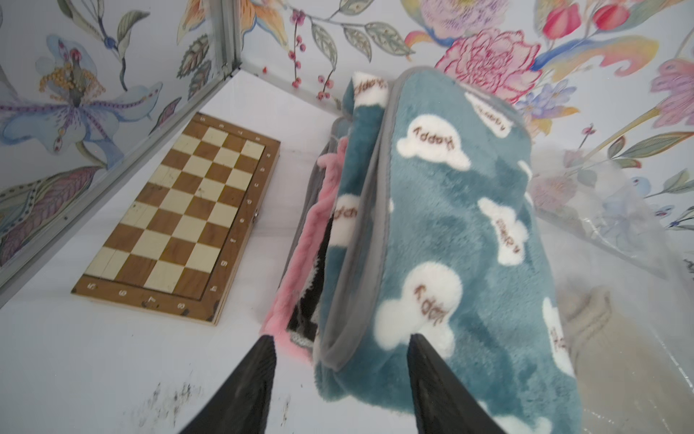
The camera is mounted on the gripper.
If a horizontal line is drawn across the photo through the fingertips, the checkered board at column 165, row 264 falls above it.
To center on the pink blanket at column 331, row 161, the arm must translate left.
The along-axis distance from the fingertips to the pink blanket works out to 10 inches.
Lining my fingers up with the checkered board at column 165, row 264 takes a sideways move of 7 inches to the left.
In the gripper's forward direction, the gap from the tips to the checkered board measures 5 inches.
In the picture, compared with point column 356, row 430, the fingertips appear higher.
